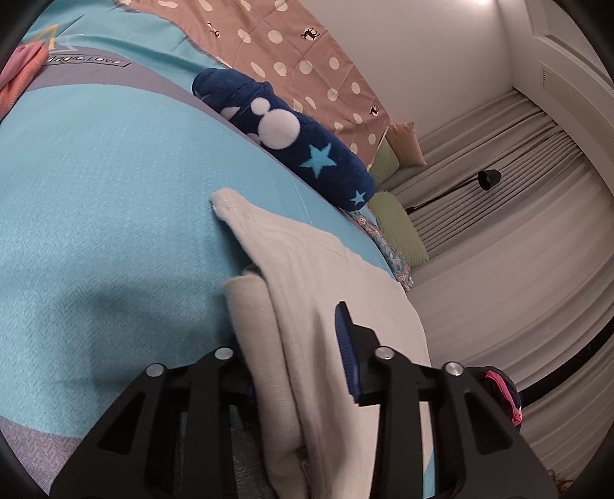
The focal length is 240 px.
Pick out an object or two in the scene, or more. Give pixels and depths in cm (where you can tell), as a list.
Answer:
- navy star blanket [292,138]: 32.3 cm
- turquoise bedspread [95,184]

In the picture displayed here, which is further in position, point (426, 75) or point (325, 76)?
point (426, 75)

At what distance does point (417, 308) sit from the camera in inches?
52.62

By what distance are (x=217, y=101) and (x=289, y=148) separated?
0.135m

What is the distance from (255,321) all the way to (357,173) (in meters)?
0.337

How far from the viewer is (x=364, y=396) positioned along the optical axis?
6.3 cm

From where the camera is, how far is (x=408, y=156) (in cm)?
146.5

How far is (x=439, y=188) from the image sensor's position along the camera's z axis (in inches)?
56.97

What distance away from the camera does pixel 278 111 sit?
0.305 metres

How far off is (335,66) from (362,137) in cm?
42.7

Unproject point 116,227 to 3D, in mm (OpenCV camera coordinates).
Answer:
(-84, -10, 81)

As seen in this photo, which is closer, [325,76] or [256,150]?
[256,150]

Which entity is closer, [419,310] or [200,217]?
[200,217]

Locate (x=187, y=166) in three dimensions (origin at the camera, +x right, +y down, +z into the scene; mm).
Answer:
(-77, -55, 135)

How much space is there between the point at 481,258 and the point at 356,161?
1302mm

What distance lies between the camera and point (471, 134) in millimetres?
1327

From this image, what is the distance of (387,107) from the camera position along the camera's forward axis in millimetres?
1287

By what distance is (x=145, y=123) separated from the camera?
124 mm
